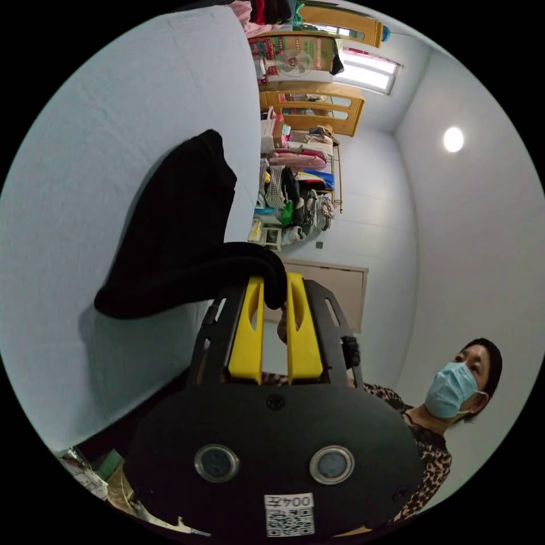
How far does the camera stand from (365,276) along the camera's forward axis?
2234 mm

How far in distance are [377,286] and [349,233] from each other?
3.114 ft

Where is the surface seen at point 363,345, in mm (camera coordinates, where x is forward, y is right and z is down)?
(2219, 1436, 1073)

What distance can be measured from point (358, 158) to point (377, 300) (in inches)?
101.59

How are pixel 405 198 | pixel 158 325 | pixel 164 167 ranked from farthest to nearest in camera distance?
pixel 405 198 > pixel 158 325 > pixel 164 167

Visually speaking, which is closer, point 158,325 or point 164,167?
point 164,167

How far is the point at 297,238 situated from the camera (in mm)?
2163

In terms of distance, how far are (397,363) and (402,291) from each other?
1.287 m

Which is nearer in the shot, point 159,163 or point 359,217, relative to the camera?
point 159,163

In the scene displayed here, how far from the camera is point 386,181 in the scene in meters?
2.210

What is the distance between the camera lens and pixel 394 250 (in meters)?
2.181

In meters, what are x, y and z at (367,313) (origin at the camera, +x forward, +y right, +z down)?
(2.231, 1.457, 0.539)

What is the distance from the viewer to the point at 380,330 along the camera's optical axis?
2.186 meters

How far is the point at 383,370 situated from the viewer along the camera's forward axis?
7.062ft

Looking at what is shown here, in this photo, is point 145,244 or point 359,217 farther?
point 359,217

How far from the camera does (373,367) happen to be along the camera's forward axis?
2185mm

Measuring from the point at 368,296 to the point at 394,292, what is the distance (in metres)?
0.499

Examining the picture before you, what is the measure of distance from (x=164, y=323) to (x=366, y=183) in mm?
3246

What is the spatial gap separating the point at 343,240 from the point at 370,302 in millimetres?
1058

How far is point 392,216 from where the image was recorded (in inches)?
86.45

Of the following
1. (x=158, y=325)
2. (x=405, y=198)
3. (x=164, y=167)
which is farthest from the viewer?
(x=405, y=198)

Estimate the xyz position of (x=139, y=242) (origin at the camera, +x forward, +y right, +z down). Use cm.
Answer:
(19.9, -21.4, -5.8)

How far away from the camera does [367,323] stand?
222.5 centimetres
